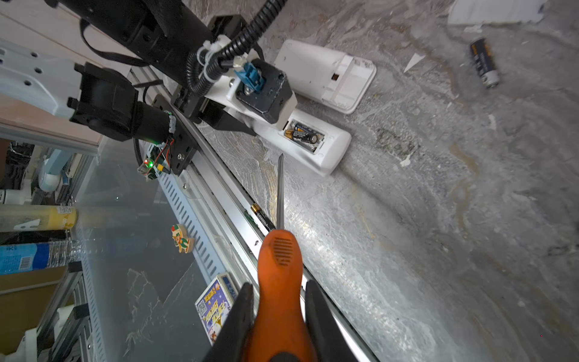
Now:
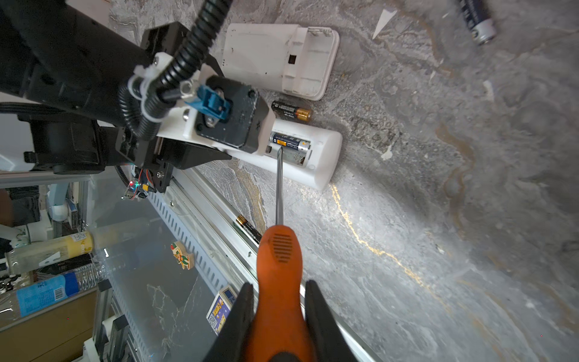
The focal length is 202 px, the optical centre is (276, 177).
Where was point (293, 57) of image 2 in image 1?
[336, 75]
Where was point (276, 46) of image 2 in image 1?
[323, 64]
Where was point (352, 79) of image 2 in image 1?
[382, 99]
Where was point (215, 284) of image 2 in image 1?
[210, 272]
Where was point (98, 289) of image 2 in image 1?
[67, 270]
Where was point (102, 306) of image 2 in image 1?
[63, 292]
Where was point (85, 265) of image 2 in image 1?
[61, 241]
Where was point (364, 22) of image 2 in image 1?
[398, 59]
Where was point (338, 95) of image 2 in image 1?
[369, 109]
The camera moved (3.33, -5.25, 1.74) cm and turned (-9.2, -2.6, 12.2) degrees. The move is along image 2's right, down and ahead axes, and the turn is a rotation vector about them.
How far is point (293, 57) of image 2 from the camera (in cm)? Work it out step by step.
Same point in image 1: (336, 75)
Lens distortion: small, but non-square pixels can throw off triangulation
Estimated depth ≈ 18.3 cm
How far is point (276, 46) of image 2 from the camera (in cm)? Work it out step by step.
Same point in image 1: (323, 64)
Lens distortion: small, but non-square pixels can throw off triangulation
Estimated depth ≈ 18.6 cm
